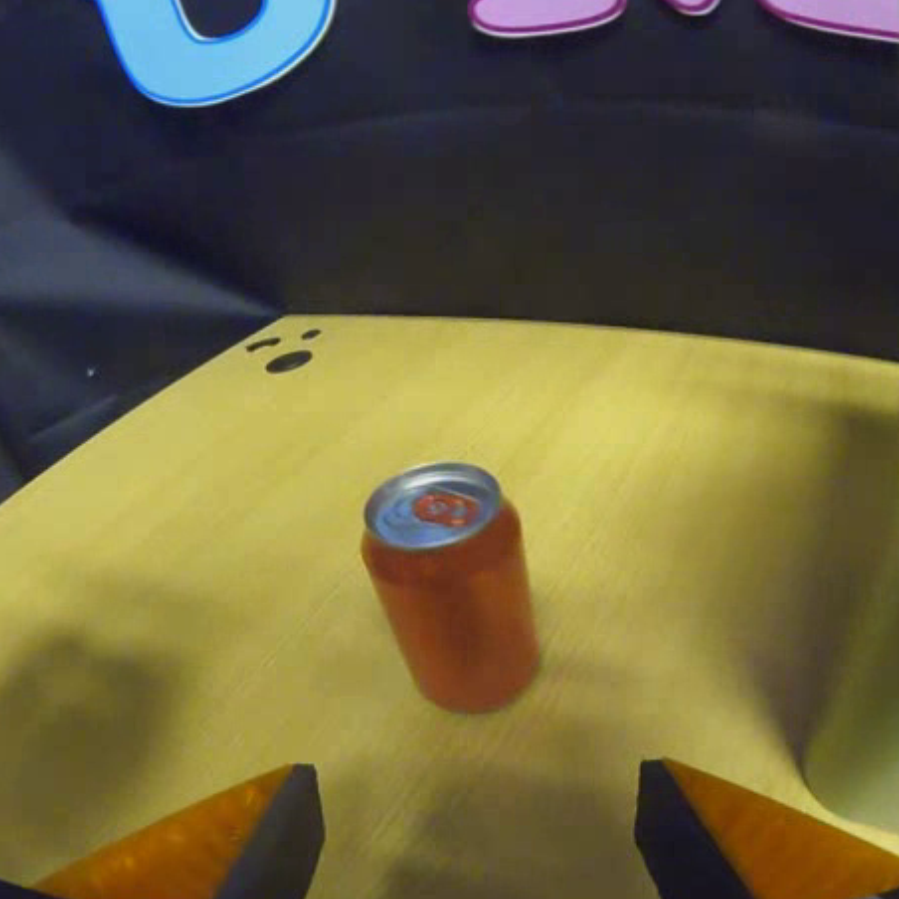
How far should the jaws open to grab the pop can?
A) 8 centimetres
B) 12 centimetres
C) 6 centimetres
C) 6 centimetres
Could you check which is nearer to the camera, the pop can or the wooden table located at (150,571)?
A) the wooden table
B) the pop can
B) the pop can
